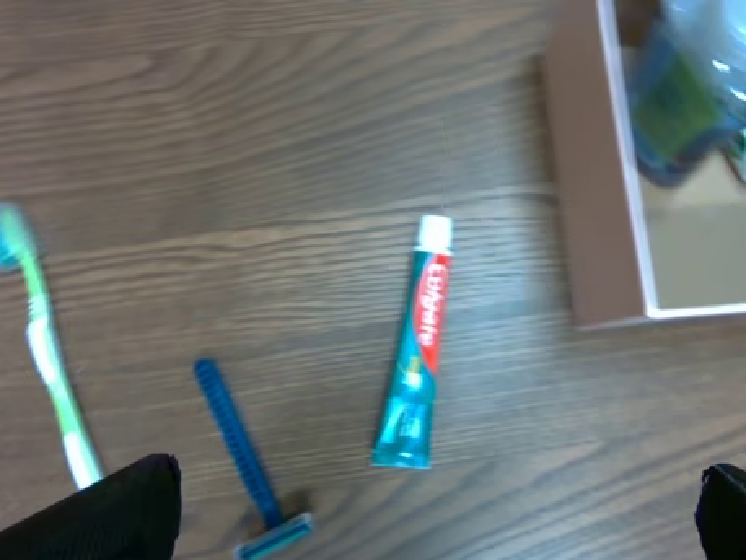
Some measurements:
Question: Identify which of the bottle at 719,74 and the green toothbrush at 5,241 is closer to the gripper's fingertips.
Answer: The bottle

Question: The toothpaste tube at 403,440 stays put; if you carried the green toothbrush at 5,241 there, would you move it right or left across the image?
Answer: Right

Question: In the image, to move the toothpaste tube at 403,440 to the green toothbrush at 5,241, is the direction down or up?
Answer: Up

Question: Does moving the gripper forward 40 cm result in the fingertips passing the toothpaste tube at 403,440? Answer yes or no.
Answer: Yes

